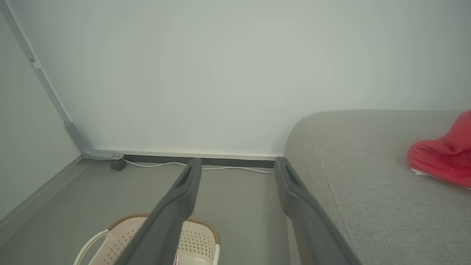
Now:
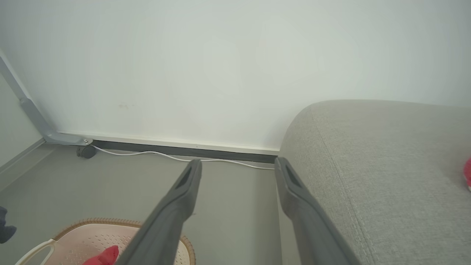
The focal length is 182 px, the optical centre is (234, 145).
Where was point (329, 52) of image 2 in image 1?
[319, 72]
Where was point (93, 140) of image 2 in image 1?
[124, 155]
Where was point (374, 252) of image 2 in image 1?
[340, 211]
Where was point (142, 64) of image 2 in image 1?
[167, 91]
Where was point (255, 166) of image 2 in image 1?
[264, 171]
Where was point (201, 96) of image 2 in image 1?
[215, 113]
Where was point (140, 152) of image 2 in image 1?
[163, 163]
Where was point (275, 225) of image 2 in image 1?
[284, 220]
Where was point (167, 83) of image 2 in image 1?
[187, 104]
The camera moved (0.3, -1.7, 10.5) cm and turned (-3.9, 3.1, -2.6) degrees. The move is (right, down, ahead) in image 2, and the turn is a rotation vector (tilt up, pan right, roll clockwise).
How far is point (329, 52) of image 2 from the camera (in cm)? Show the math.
Same point in image 1: (319, 72)
Lens distortion: small
Corrected for the turn = (319, 72) rotated by (3.9, -3.1, 2.6) degrees = (313, 63)
Disparity in x = 313 - 329 = -16 px
Pixels from centre = 313 - 234 = 79 px
Depth = (focal length · move right - pixels from centre · move ahead) / disparity = (182 · 0.3 - 79 · 10.5) / (-16) = (54.6 - 829.5) / (-16) = -774.9 / (-16) = 48.4 cm
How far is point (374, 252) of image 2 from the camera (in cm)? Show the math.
Same point in image 1: (340, 211)
Lens distortion: too large to triangulate
Estimated depth ≈ 16.0 cm
